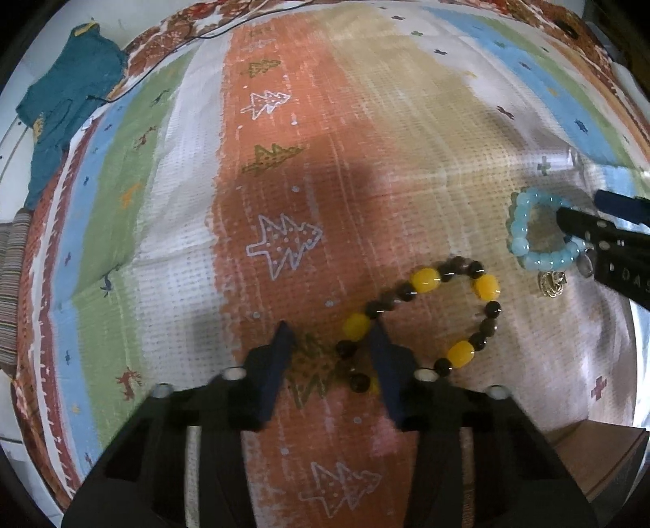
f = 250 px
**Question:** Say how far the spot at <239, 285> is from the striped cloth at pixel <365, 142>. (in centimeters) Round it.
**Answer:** 11 centimetres

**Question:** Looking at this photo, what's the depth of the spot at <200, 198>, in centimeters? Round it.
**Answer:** 15 centimetres

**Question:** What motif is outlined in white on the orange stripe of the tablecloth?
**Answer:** Christmas trees

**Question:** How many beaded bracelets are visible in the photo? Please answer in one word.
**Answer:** Two

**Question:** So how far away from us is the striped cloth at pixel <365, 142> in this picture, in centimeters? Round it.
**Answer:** 14 centimetres

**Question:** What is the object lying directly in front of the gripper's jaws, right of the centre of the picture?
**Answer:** It is a beaded bracelet with black and yellow beads.

